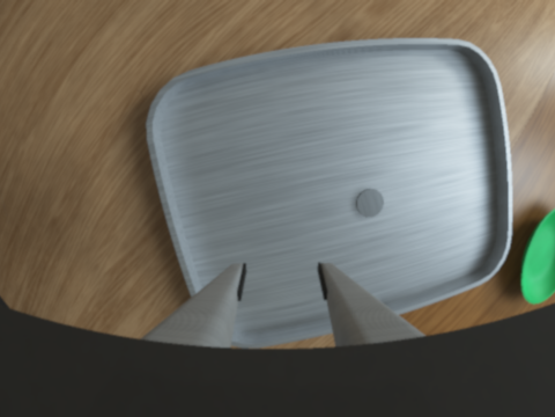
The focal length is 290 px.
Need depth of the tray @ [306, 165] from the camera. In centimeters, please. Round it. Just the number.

21

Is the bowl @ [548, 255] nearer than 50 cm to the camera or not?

yes

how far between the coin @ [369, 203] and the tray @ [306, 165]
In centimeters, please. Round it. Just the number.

6

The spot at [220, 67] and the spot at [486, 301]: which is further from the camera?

spot at [486, 301]

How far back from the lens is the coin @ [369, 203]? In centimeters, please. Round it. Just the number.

22

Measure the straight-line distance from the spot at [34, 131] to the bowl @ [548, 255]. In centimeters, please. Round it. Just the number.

59

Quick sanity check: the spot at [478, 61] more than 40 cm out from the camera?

no

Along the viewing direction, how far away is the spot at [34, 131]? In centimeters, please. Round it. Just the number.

20

